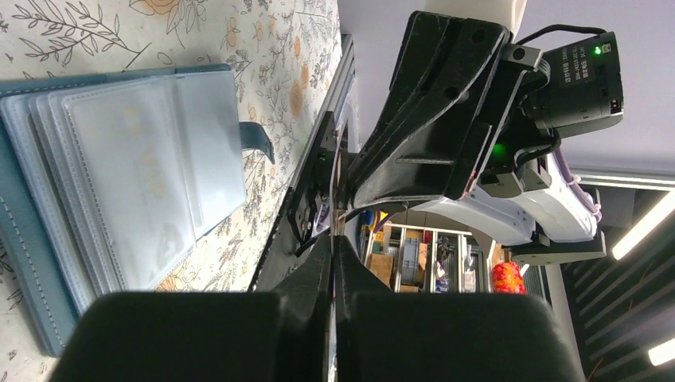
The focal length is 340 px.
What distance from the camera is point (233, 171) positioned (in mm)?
243

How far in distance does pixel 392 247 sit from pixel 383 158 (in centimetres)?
417.5

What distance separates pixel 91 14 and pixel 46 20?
0.020m

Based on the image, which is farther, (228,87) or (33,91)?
(228,87)

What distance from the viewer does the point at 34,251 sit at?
4.70 inches

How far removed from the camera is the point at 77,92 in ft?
0.408

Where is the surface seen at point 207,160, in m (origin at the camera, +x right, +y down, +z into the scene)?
(-0.082, -0.021, 0.212)

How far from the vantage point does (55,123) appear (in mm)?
116

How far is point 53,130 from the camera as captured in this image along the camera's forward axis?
0.382 feet

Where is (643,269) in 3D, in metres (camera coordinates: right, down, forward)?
(2.677, 0.658, 2.979)

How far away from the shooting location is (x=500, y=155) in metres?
0.299

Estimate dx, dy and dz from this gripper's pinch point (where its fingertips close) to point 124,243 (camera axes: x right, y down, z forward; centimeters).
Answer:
(-9.1, 0.2, -0.2)

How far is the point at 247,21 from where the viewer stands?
0.863ft

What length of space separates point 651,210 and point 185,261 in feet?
12.136

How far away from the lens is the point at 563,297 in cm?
384.5

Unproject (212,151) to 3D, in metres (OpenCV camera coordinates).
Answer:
(-0.080, -0.027, 0.216)

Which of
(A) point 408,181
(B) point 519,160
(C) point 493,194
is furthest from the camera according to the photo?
(C) point 493,194

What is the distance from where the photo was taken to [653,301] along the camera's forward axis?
284.6cm

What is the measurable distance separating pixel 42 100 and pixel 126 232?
0.196 feet

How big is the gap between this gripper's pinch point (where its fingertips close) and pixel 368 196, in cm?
3.7

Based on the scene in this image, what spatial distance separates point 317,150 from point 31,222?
0.346 m

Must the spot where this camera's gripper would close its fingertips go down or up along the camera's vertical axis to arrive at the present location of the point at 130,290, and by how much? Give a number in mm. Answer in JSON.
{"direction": "down", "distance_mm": 25}

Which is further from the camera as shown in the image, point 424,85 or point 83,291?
point 424,85

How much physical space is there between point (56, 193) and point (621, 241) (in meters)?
4.038

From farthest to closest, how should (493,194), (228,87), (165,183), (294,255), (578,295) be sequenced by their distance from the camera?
(578,295), (294,255), (493,194), (228,87), (165,183)

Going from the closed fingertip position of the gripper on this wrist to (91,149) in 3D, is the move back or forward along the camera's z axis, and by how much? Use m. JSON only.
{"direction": "back", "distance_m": 0.020}
